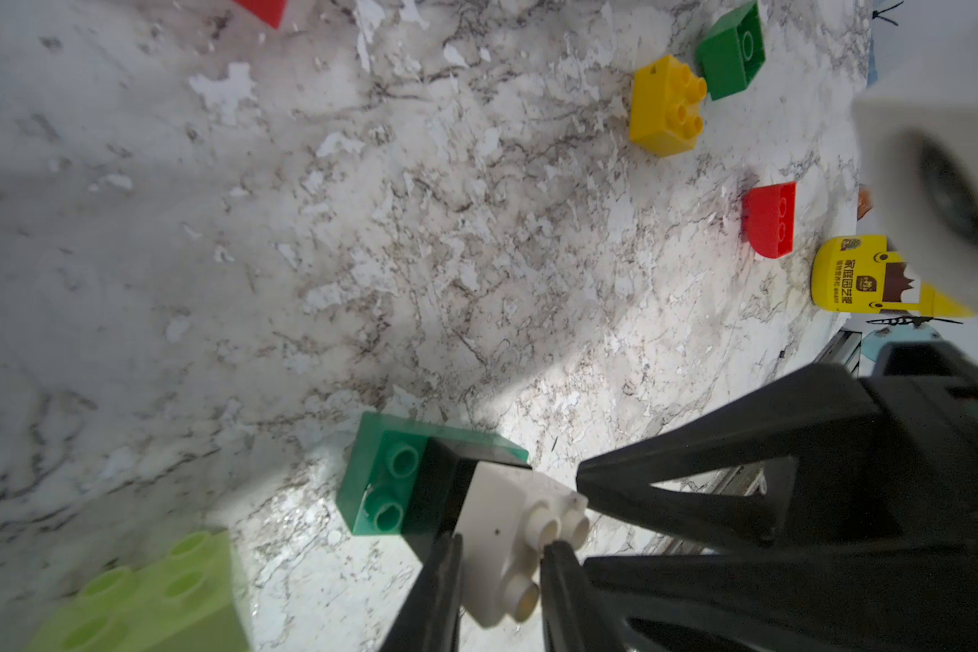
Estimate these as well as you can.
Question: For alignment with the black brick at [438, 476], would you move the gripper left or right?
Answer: left

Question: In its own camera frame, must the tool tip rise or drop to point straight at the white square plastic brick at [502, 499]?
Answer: up

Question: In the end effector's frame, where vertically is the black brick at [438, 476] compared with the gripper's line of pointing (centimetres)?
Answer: 0.3 up

